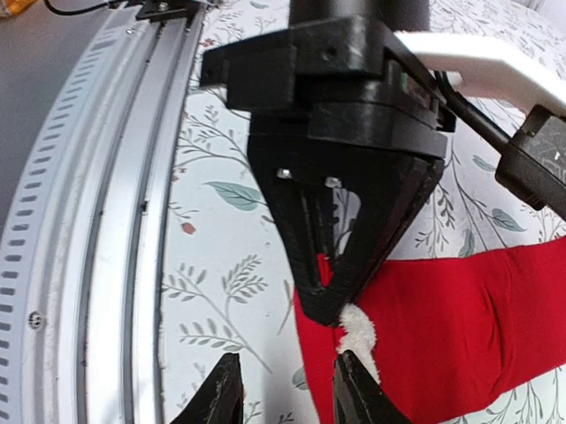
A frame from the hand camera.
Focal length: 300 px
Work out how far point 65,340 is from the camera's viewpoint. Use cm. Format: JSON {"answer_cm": 12.2}
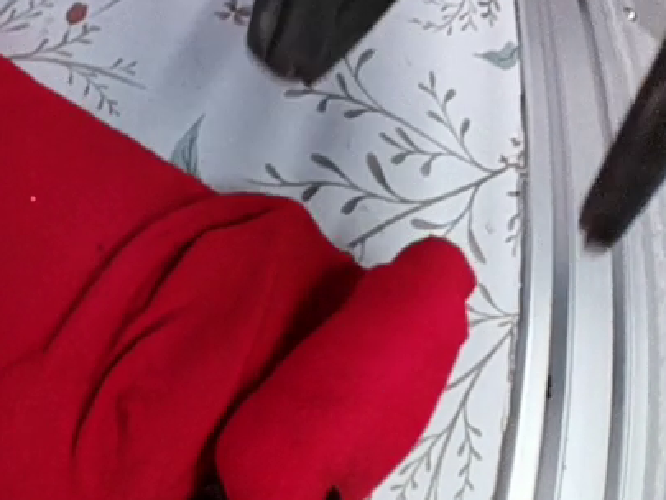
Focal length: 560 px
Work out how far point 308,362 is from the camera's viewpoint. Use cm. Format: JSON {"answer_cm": 9.6}
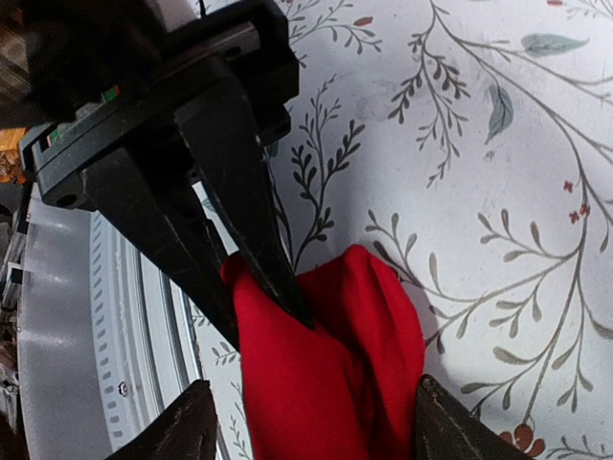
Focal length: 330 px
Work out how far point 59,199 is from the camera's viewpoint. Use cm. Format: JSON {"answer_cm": 8.3}
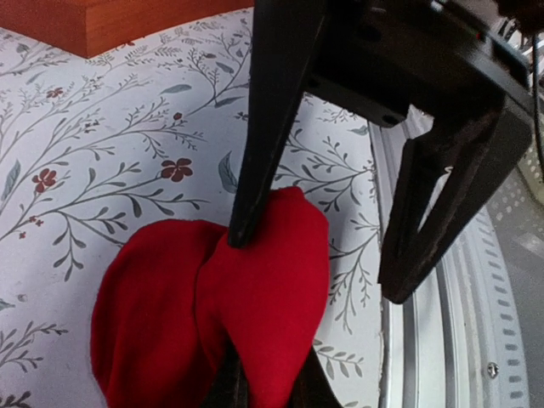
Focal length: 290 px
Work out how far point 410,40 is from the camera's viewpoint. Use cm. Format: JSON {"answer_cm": 6.9}
